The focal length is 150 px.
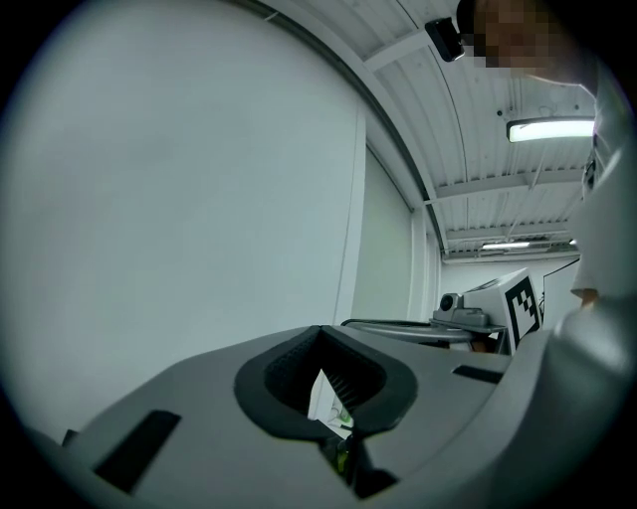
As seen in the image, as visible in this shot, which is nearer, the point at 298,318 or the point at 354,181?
the point at 298,318

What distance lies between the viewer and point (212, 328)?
0.256m

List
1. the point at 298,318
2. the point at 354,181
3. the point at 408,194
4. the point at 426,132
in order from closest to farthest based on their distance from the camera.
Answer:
1. the point at 298,318
2. the point at 354,181
3. the point at 426,132
4. the point at 408,194

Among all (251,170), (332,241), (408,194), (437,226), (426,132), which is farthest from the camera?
(437,226)

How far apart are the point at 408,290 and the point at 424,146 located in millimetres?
1795

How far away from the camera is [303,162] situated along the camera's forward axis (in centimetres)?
44.3

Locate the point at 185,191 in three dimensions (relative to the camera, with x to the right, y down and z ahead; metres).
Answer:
(-0.273, -0.130, 0.235)

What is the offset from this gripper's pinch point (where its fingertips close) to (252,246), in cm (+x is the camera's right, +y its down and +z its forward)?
(-16.2, -7.3, 22.1)

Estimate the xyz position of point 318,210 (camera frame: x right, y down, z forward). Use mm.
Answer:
(0, -144, 478)

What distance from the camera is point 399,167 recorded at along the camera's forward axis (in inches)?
55.57

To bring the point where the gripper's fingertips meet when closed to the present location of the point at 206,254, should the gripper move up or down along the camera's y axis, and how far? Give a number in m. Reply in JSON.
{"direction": "up", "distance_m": 0.052}

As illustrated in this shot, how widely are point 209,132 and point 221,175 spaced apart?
0.127 metres

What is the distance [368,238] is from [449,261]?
4.424 metres

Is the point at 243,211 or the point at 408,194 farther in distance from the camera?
the point at 408,194

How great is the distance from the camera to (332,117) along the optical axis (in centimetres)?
57.8

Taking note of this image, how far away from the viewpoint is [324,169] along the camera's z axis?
51.1cm

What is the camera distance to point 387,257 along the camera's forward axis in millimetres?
1255

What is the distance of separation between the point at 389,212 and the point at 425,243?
0.994 m

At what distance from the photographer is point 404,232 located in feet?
5.610

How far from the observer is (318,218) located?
0.472 m

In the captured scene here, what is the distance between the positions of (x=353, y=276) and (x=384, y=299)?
78.4 cm

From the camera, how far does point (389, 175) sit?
149.1 centimetres

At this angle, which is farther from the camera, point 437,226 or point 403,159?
point 437,226

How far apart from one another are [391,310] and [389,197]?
114.8cm

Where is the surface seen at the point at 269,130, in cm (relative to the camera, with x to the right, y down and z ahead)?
(-14.9, -37.2, 36.3)

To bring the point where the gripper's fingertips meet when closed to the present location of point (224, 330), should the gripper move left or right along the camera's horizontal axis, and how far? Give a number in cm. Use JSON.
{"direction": "left", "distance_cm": 21.1}

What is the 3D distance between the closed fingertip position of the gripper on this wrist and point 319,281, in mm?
353
